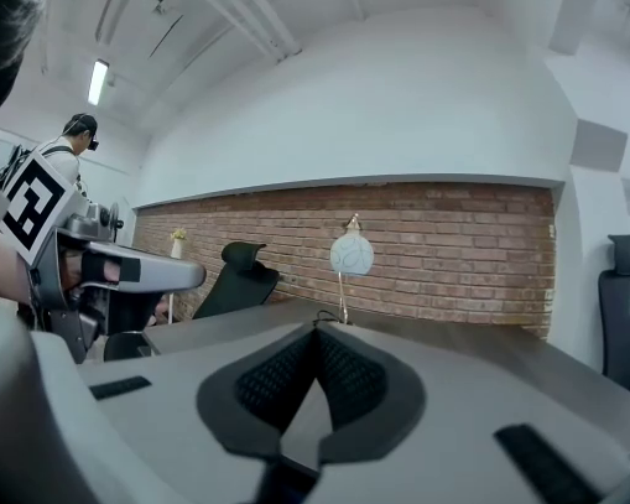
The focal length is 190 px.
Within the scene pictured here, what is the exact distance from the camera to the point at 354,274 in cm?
53.0

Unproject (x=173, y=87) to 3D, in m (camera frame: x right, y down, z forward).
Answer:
(-2.126, -2.373, 1.715)

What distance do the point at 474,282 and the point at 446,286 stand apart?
0.445 feet

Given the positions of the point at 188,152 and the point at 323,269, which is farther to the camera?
the point at 188,152

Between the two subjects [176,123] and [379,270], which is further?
[176,123]

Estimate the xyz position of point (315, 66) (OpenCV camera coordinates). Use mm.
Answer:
(-1, -1383, 1000)

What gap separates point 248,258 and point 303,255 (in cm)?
32.8

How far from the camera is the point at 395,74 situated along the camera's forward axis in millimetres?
742

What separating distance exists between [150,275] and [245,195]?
1.354 metres

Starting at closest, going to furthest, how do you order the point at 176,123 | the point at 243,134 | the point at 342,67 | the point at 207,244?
the point at 342,67 → the point at 243,134 → the point at 207,244 → the point at 176,123

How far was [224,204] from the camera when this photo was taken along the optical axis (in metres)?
1.488

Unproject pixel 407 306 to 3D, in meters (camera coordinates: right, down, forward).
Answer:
(0.439, 0.266, 0.826)

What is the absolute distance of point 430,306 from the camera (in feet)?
2.560

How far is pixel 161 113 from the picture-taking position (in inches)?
86.71

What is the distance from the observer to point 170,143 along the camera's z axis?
82.33 inches

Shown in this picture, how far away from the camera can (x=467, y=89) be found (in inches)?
22.47

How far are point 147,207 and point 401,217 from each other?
382.1 centimetres

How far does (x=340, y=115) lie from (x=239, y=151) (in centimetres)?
82.8

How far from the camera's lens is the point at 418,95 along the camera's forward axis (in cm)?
69.2

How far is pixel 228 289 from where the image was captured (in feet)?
3.345

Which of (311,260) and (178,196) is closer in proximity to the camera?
(311,260)

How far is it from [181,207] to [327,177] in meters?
1.936

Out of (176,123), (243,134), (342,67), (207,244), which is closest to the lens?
(342,67)
